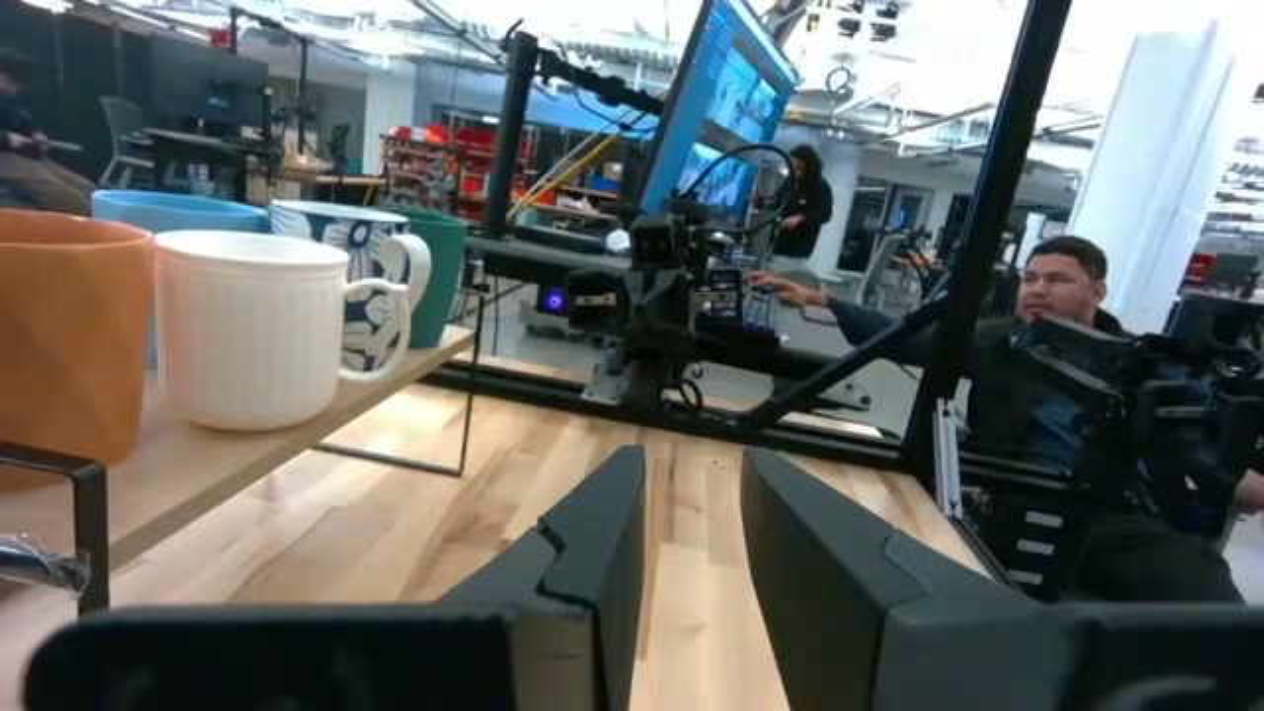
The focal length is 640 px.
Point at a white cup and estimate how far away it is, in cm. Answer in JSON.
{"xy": [251, 287], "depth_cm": 28.7}
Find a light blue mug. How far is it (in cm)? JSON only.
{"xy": [151, 210], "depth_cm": 34.4}
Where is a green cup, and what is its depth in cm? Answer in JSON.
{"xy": [441, 230], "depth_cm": 48.2}
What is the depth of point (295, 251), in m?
0.326
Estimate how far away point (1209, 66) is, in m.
3.074
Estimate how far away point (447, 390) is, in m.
0.776
